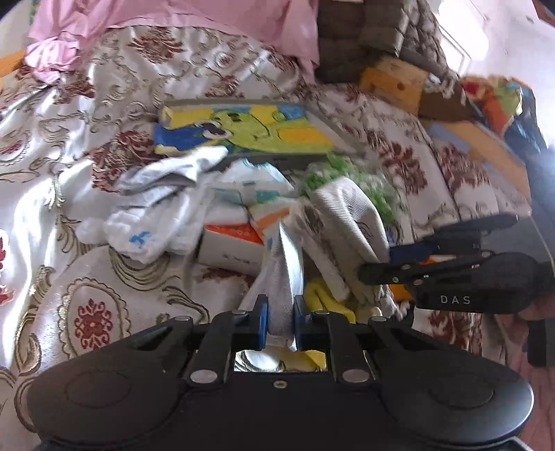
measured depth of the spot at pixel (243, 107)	534 millimeters
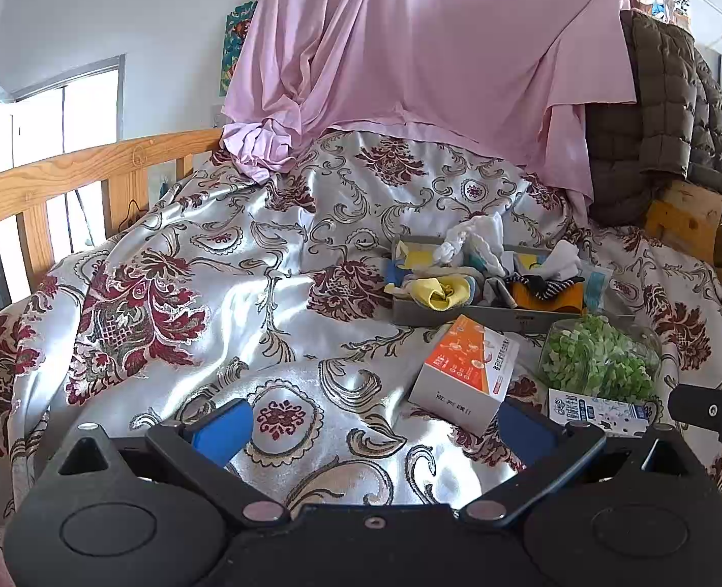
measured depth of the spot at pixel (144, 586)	35 millimeters
